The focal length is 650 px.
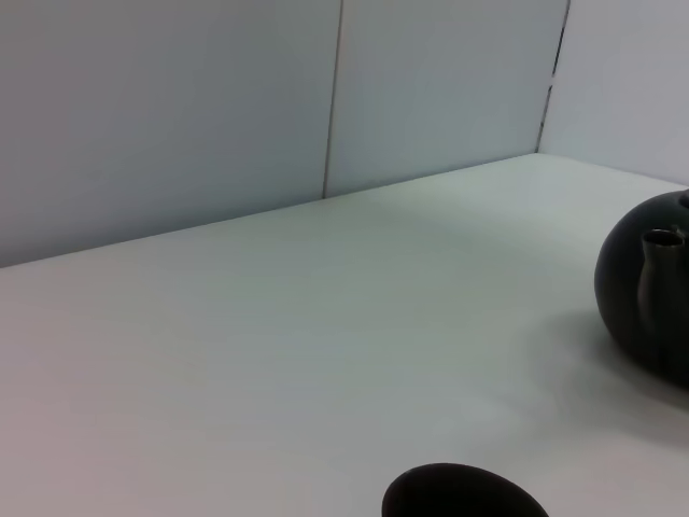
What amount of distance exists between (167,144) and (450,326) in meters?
0.233

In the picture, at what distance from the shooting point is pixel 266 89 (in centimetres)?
50.4

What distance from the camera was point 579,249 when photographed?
20.54 inches

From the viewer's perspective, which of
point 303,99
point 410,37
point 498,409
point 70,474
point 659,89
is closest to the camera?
point 70,474

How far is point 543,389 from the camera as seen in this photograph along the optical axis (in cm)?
32.2

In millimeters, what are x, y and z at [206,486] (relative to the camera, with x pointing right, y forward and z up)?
(-47, 239, -82)

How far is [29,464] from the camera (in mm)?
242

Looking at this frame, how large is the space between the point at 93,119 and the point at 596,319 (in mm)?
335

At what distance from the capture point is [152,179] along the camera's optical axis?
45.8 centimetres

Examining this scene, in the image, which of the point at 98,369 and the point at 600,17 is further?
the point at 600,17

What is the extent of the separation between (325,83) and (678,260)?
349 millimetres

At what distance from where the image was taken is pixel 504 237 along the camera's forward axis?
0.531 meters

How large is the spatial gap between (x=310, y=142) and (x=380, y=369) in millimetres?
282

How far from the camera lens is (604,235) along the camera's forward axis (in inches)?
22.08

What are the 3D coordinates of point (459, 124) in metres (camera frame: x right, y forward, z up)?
(0.132, 0.713, 0.148)

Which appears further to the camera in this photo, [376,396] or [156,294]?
[156,294]

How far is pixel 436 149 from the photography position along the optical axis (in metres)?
0.697
